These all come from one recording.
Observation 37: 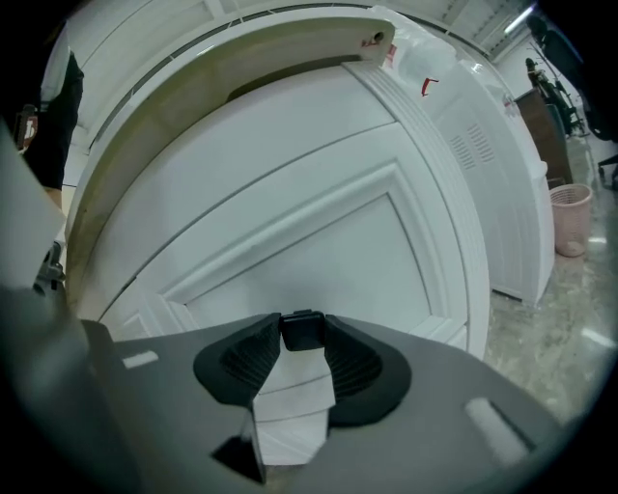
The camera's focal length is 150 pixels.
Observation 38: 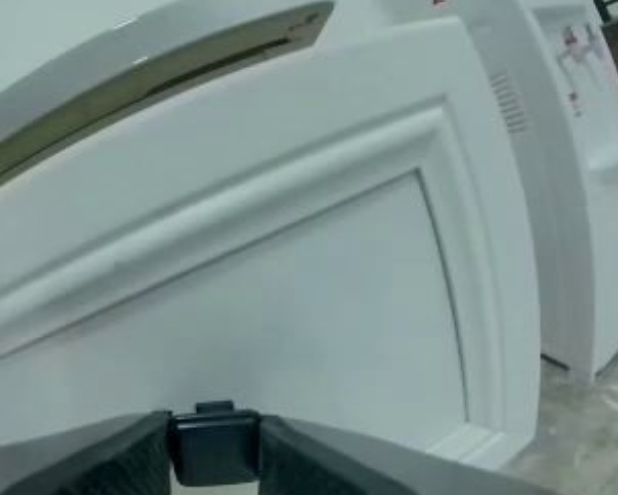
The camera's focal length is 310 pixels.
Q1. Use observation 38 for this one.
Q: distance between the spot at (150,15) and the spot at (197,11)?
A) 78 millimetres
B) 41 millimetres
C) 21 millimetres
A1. B

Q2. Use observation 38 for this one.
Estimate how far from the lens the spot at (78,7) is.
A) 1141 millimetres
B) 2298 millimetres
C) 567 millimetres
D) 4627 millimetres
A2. C

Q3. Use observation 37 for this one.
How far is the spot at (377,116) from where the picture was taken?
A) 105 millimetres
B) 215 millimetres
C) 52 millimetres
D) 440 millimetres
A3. A

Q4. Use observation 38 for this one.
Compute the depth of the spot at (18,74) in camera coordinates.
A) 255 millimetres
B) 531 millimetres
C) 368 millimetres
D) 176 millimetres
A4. B

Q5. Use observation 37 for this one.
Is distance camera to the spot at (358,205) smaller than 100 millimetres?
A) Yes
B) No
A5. B

